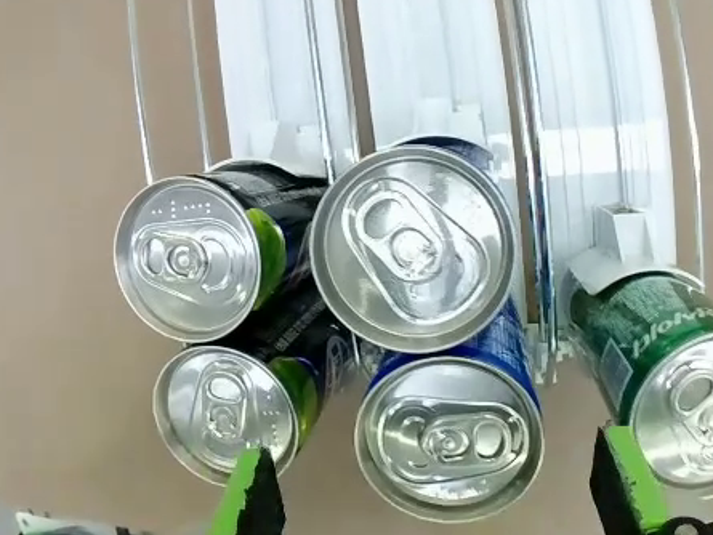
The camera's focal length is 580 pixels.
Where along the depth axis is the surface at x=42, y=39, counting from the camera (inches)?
12.0in
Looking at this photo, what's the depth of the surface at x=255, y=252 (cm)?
16.8cm
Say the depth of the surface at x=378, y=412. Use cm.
15.2cm
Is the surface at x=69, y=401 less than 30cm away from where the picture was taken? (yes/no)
no
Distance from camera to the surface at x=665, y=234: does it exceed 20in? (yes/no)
no
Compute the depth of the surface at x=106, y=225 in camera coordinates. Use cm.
31.9cm
